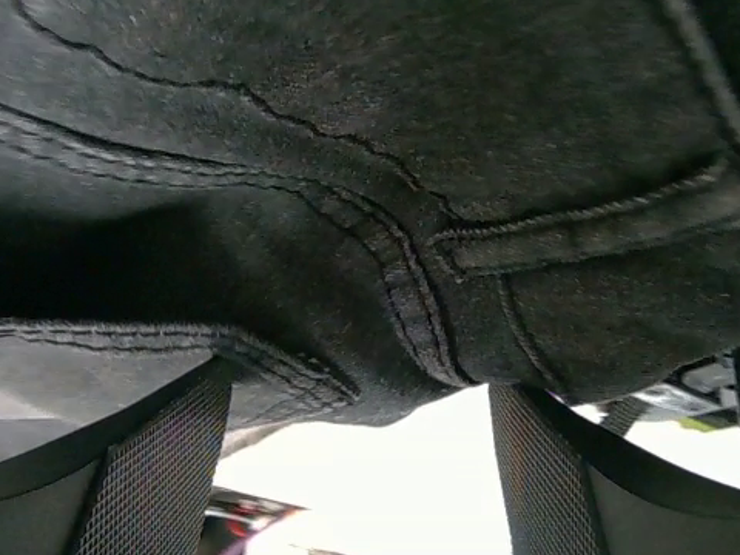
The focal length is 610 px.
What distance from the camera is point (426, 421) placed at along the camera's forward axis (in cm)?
29.4

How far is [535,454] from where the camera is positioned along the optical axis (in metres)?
0.103

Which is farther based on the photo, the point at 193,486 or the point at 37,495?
the point at 193,486

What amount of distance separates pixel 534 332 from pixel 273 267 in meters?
0.050

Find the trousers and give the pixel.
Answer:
(352, 124)

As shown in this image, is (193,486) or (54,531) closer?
(54,531)

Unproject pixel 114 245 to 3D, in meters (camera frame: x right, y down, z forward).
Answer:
(-0.049, -0.006, 0.118)

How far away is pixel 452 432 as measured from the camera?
0.301 m

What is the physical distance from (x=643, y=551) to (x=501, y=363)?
56 mm

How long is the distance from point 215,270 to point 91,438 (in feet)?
0.124

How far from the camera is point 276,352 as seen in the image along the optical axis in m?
0.123

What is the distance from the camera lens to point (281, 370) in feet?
0.419

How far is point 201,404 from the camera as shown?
0.124 metres

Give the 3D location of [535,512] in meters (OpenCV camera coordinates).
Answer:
(0.029, 0.041, 0.102)

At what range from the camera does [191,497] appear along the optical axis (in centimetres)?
11.8

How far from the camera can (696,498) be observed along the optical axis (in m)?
0.064

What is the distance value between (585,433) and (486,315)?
27 mm
